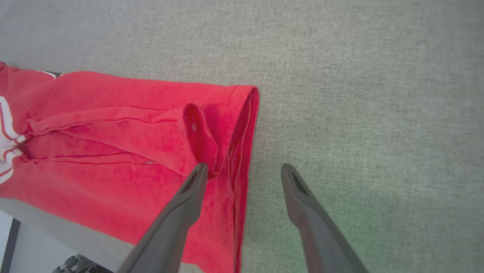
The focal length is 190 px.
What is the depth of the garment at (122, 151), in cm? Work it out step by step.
Real size: about 13.9 cm
Opposite edges: (114, 237), (130, 78)
Apparent size = sqrt((130 - 114)^2 + (237 - 78)^2) = 160 px
Distance = focal length * real size / apparent size = 190 * 13.9 / 160 = 16.5 cm
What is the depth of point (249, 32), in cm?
15.1
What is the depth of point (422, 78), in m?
0.112
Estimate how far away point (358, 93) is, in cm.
12.1
